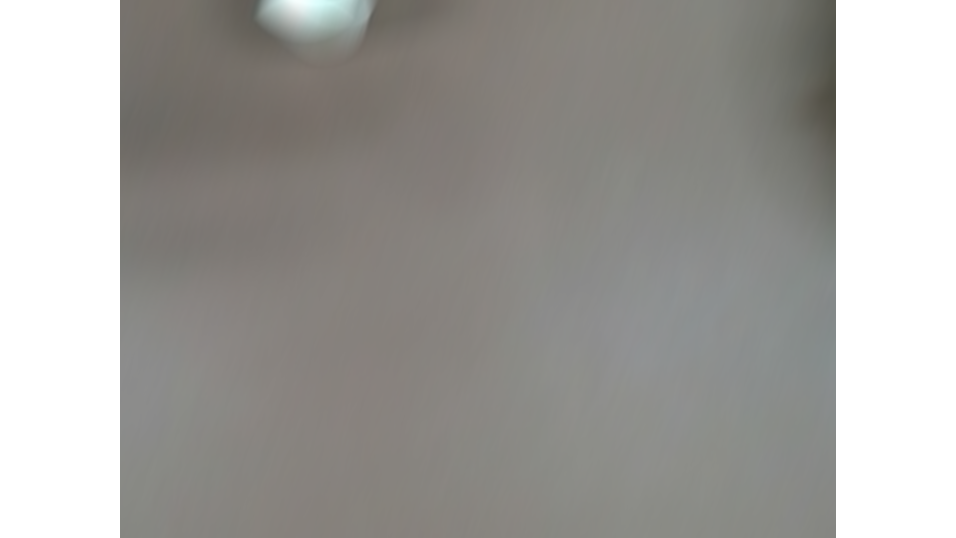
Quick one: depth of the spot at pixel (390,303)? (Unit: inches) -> About 21.6 in
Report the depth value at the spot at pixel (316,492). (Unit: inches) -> About 21.3 in
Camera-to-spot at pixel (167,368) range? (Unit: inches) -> About 21.3 in
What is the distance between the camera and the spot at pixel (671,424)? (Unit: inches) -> About 21.8 in
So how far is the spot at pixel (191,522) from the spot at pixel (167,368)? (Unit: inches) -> About 4.1 in
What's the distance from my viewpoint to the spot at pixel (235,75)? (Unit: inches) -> About 21.6 in
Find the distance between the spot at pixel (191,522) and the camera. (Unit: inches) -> About 21.2 in
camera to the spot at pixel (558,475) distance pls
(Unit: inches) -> About 21.6 in
